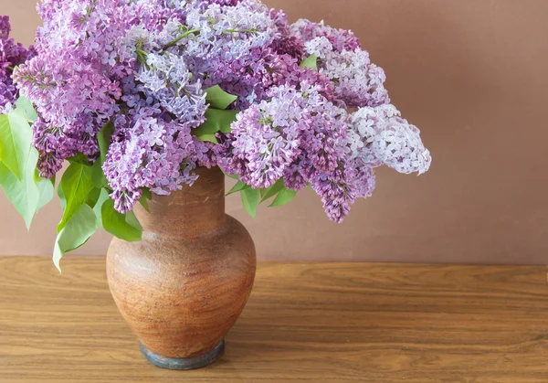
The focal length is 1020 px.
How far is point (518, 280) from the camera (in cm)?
148.4
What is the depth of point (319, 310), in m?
1.378
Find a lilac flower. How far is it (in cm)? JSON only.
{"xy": [267, 139], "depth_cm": 101.3}
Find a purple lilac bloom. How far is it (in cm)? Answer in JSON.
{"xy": [343, 64], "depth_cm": 120.0}
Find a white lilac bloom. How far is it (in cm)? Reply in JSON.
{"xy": [388, 141], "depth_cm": 108.3}
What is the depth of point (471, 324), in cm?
134.5
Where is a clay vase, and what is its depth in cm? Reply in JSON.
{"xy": [184, 274], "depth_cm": 115.3}
